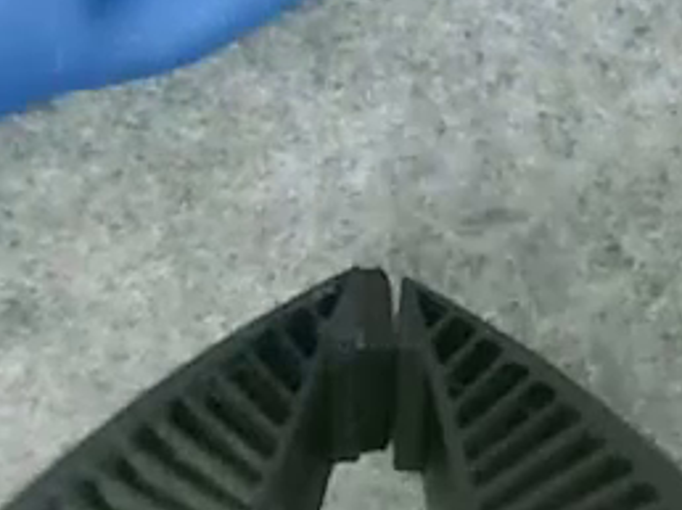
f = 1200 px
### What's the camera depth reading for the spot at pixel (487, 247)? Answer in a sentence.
The depth is 13.7 cm.

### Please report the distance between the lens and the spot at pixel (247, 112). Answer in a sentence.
Its depth is about 14.0 cm.

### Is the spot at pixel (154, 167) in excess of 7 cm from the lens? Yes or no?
yes

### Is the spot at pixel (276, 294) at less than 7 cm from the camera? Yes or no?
no

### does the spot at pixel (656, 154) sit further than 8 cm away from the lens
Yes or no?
yes

